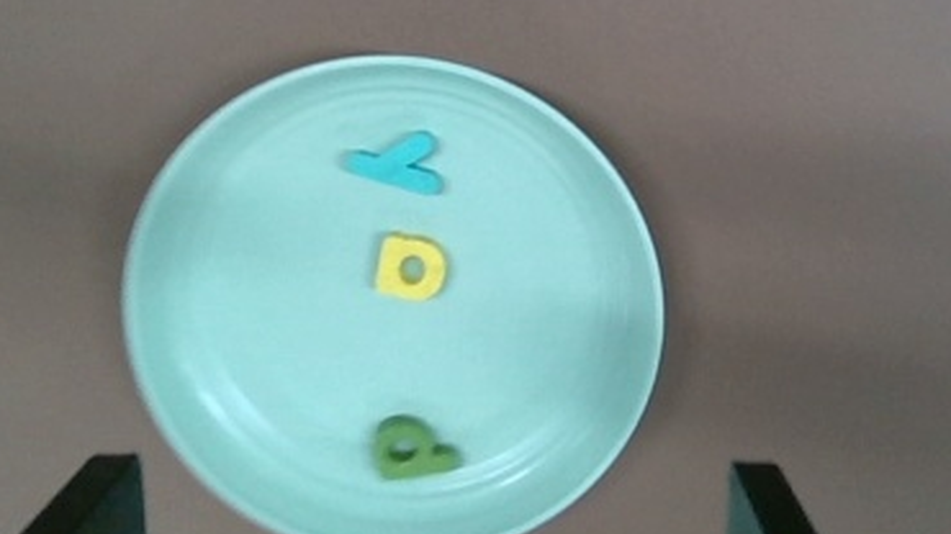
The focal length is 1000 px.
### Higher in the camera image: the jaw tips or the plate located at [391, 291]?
the plate located at [391, 291]

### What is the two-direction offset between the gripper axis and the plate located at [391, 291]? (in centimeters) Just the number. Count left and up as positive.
(3.3, -3.1)

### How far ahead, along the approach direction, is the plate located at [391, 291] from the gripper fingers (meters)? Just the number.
0.218

